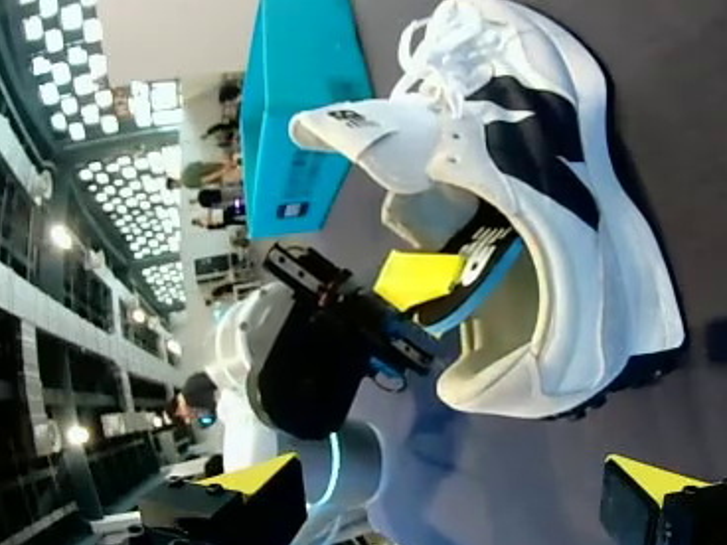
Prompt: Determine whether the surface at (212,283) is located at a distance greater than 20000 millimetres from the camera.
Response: No

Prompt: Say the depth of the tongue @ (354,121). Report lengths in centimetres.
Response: ~18 centimetres

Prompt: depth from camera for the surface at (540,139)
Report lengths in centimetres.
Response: ~18 centimetres

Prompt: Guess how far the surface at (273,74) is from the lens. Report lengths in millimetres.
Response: ~485 millimetres

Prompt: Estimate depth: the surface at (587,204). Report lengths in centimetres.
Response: ~17 centimetres

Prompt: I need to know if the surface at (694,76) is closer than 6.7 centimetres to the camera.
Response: No

